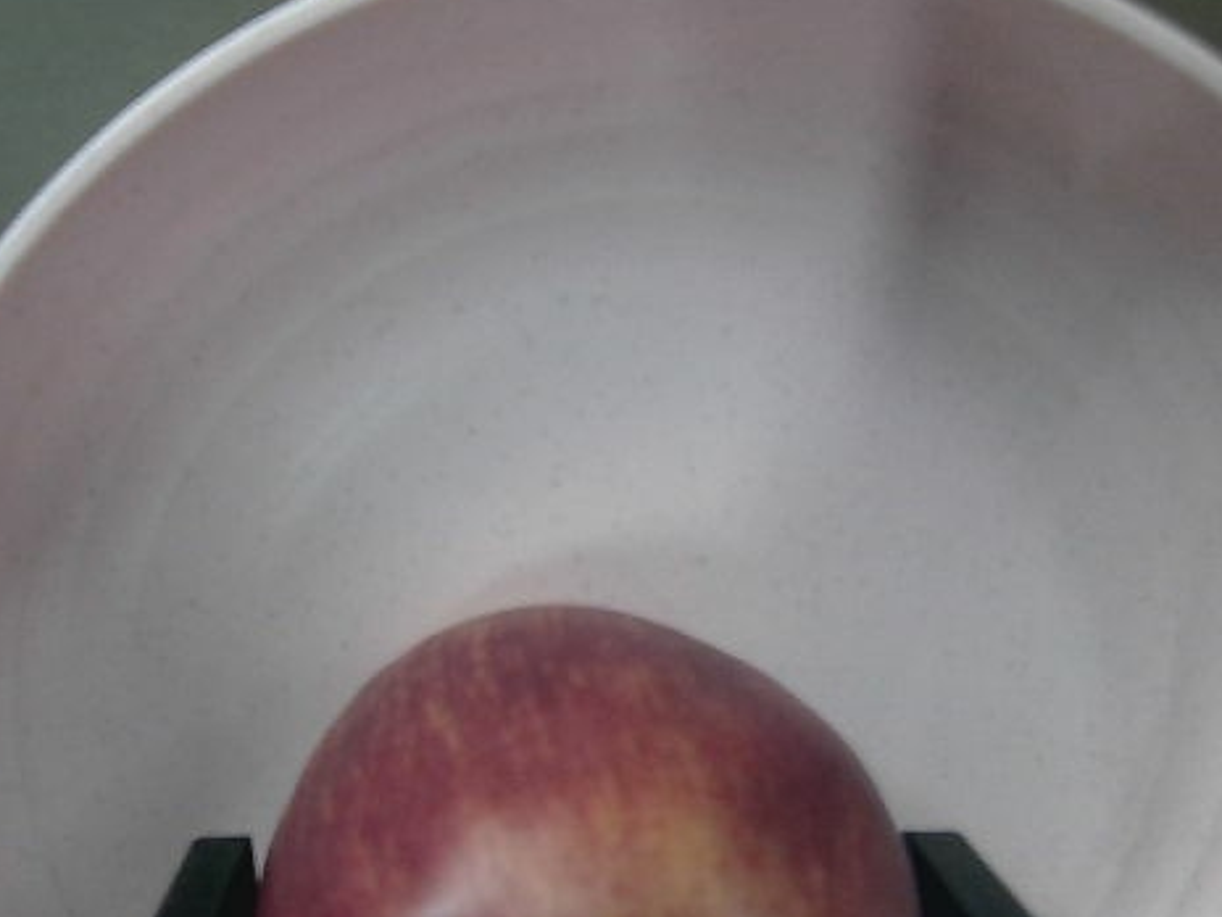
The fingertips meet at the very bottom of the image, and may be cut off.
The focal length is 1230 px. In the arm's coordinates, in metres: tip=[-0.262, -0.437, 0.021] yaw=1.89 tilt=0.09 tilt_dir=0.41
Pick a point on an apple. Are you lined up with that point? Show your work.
Apple: at (596, 884)
Spot straight below the gripper: (574, 888)
Offset right in the image ≈ -0.001 m
Offset up in the image ≈ 0.029 m
Image right, in the arm's axes = (cos(yaw), sin(yaw)) = (cos(1.89), sin(1.89)) = (-0.314, 0.949)
Image up, in the arm's axes = (-sin(yaw), cos(yaw)) = (-0.949, -0.314)
Move = offset right · image right + offset up · image up = -0.001 · (-0.314, 0.949) + 0.029 · (-0.949, -0.314) = (-0.027, -0.010) m
Goal = tip + move = (-0.262, -0.437) + (-0.027, -0.010) = (-0.289, -0.447) m
Distance to move = √((-0.027)² + (-0.010)²) = 0.029 m
Lined up (within 0.02 m)? 0.029 ≥ 0.02, so no
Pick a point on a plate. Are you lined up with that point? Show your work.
Plate: at (414, 357)
Spot straight below the gripper: (574, 888)
Offset right in the image ≈ -0.019 m
Offset up in the image ≈ 0.067 m
Image right, in the arm's axes = (cos(yaw), sin(yaw)) = (cos(1.89), sin(1.89)) = (-0.314, 0.949)
Image up, in the arm's axes = (-sin(yaw), cos(yaw)) = (-0.949, -0.314)
Move = offset right · image right + offset up · image up = -0.019 · (-0.314, 0.949) + 0.067 · (-0.949, -0.314) = (-0.058, -0.039) m
Goal = tip + move = (-0.262, -0.437) + (-0.058, -0.039) = (-0.320, -0.476) m
Distance to move = √((-0.058)² + (-0.039)²) = 0.070 m
Lined up (within 0.02 m)? 0.070 ≥ 0.02, so no
